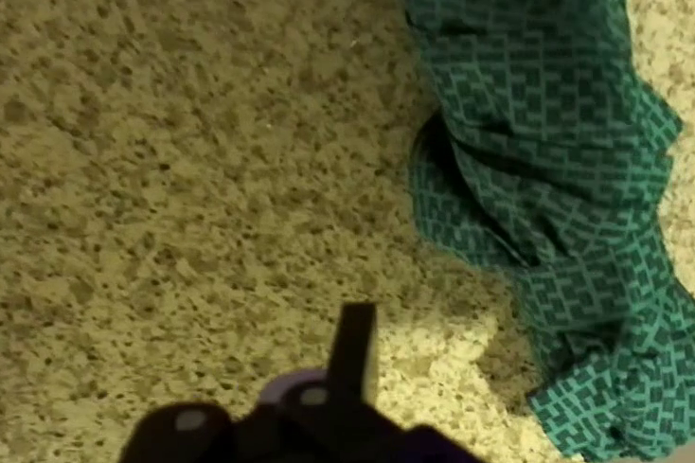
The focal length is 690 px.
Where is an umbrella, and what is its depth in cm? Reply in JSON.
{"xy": [549, 137], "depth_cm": 21.1}
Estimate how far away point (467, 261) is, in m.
0.25
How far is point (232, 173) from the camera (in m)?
0.25
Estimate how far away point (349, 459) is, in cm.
9.6
